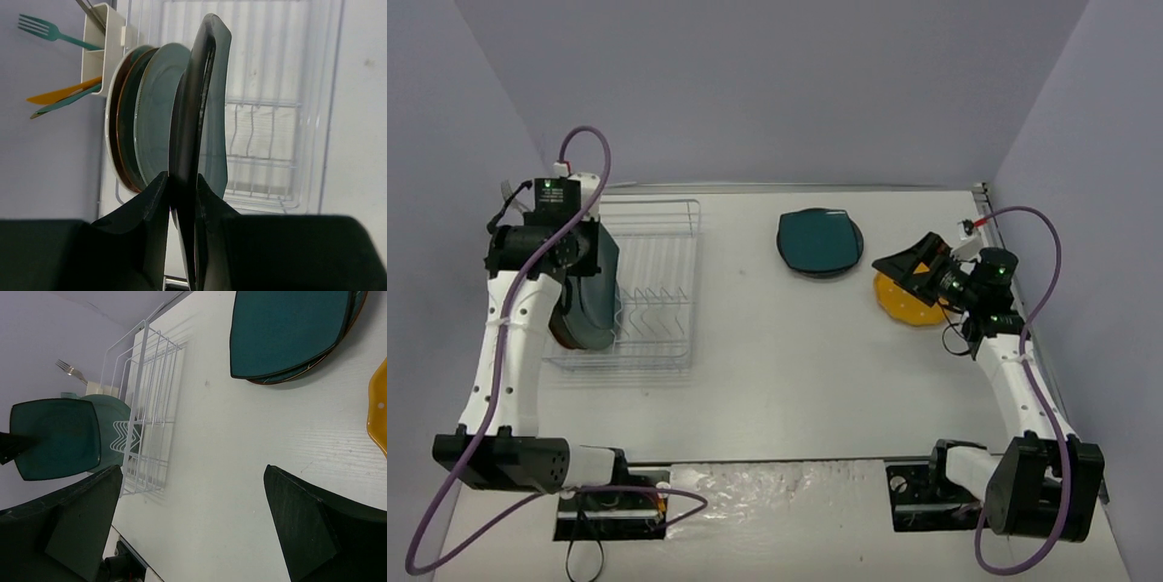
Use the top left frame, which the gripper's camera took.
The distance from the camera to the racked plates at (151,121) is 27.8 centimetres.
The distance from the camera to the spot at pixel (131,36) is 36.8 centimetres.
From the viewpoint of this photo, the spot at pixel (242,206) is 44.9 centimetres away.
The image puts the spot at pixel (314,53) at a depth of 41.8 centimetres.
